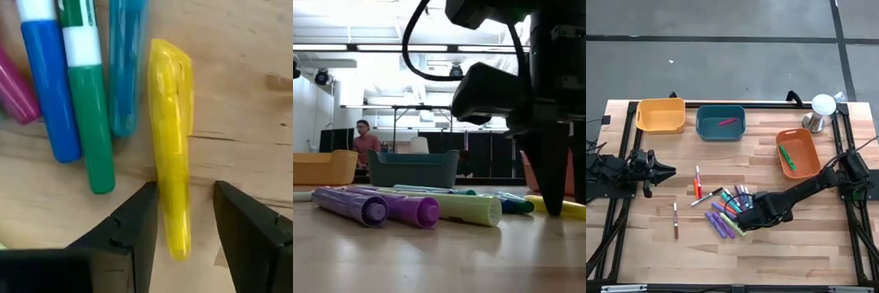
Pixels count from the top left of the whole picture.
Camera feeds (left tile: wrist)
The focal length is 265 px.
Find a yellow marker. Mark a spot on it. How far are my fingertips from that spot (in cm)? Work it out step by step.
Where the fingertips would meet: at (188, 192), depth ≈ 10.9 cm
Yellow marker: at (171, 155), depth ≈ 9.5 cm
Ahead = object depth − fingertip depth = 9.5 − 10.9 = -1.4 cm
Right of the fingertips ≈ -0.8 cm
Down from the fingertips ≈ -1.6 cm
Straight-line distance = √(ahead² + right² + down²) = √((-1.4)² + (-0.8)² + (-1.6)²) = 2.3 cm
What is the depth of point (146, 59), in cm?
9.1
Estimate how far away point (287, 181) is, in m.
0.109
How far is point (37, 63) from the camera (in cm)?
8.3
